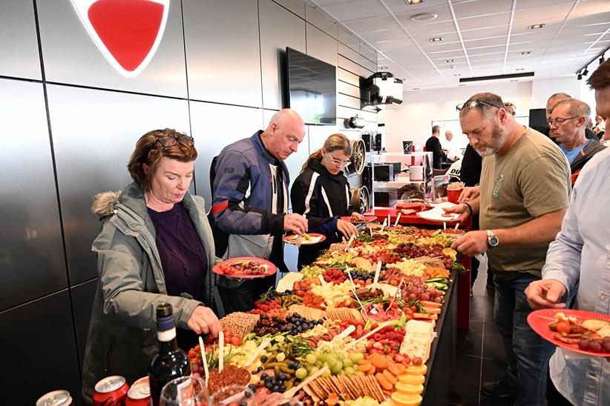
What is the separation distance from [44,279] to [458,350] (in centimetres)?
348

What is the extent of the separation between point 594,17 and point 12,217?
339 inches

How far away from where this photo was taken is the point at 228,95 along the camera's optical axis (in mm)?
3994

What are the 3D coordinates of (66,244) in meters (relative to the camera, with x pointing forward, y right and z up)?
(2.39, -1.45, -0.25)

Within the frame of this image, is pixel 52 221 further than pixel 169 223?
Yes

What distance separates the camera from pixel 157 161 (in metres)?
1.82

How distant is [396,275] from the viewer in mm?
2217

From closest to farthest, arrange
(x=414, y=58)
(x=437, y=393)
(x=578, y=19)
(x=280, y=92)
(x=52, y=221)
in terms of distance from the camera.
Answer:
(x=437, y=393) < (x=52, y=221) < (x=280, y=92) < (x=578, y=19) < (x=414, y=58)

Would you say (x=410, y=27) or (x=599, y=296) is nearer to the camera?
(x=599, y=296)

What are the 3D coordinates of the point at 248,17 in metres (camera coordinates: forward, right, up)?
(4.28, -0.61, 2.02)

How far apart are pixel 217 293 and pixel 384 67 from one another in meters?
9.18

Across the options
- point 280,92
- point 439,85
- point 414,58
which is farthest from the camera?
point 439,85

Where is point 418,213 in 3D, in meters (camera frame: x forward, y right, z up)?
(3.76, 1.09, -0.10)

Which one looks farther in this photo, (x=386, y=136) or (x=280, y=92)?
(x=386, y=136)

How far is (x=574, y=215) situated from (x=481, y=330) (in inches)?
114

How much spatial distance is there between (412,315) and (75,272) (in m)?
2.04

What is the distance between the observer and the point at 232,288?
2.48 meters

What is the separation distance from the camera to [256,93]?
4.49 m

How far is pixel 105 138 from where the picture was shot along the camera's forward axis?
8.63 feet

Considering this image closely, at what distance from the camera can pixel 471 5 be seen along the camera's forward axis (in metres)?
5.76

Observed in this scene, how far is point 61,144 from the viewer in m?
2.35

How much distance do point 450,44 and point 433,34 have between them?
1.20 metres

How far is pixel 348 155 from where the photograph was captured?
352 cm
